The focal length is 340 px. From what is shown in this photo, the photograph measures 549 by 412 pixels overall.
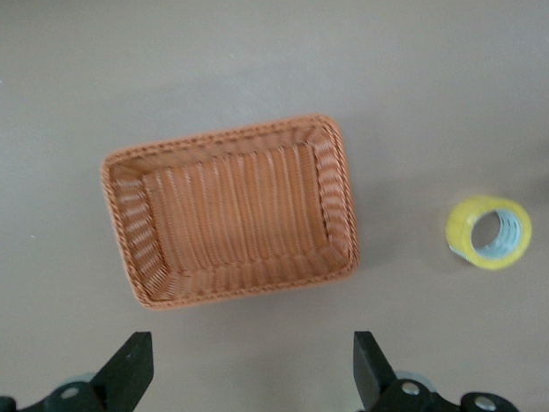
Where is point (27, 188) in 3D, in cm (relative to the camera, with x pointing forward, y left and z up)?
(54.2, 39.3, 2.8)

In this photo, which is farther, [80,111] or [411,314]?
[411,314]

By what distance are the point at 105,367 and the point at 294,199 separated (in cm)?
44.0

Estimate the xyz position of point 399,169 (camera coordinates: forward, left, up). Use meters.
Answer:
(0.541, -0.198, 0.057)

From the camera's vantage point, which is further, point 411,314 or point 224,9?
point 411,314

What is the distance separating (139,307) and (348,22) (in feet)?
1.84

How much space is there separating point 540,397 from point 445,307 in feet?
0.83

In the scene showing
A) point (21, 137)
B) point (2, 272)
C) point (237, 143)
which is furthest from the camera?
point (2, 272)

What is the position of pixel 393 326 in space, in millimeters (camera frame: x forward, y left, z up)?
(583, -204, -208)

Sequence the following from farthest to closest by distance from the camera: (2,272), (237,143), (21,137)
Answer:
(2,272) > (21,137) > (237,143)

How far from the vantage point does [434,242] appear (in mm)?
561

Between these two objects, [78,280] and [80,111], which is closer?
[80,111]

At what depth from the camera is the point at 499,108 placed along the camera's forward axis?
0.53m

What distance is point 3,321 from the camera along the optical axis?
577 millimetres

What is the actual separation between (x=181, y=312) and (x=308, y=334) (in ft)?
0.72

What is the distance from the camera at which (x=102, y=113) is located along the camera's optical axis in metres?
0.52

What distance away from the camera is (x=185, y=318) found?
57.8cm

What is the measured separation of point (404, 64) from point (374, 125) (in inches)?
3.90

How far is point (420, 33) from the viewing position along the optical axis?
19.97 inches

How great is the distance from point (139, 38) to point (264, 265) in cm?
39.2

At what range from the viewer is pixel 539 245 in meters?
0.56

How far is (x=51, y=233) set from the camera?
0.55 metres

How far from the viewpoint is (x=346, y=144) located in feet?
1.75
